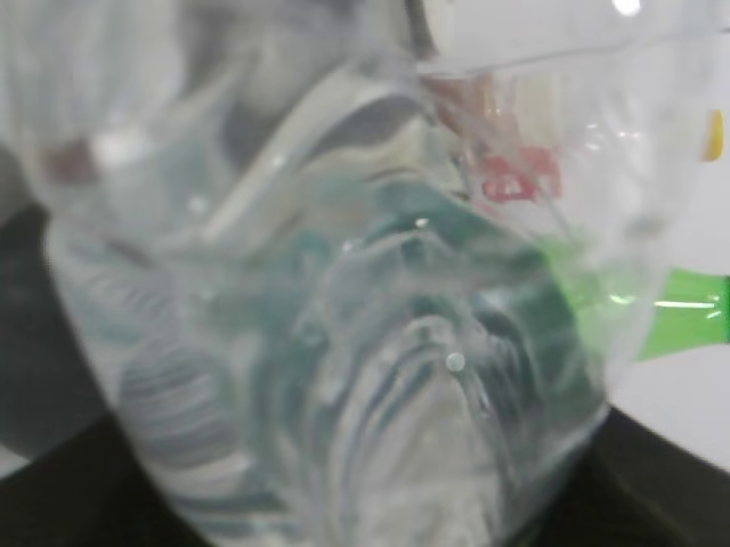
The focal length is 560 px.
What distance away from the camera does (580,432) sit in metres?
0.080

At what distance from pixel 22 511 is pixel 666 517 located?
68mm

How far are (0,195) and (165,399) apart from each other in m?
0.122

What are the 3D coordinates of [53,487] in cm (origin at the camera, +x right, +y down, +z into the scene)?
(-3.6, 2.7, 6.5)

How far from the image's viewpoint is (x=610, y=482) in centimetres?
6.7

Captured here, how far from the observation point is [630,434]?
0.080 metres

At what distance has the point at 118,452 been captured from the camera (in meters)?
0.074

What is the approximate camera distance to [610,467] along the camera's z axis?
0.231 ft

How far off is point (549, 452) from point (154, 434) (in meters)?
0.056

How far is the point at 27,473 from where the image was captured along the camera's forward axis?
2.70 inches

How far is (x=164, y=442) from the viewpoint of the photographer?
0.076m

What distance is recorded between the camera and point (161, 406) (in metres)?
0.085

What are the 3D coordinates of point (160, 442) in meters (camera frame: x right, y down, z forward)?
(-0.028, 0.026, 0.076)

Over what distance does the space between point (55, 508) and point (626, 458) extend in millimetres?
68

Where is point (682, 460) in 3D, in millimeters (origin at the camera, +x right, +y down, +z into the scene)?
(41, 27, 74)

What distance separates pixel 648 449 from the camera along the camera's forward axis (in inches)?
2.98
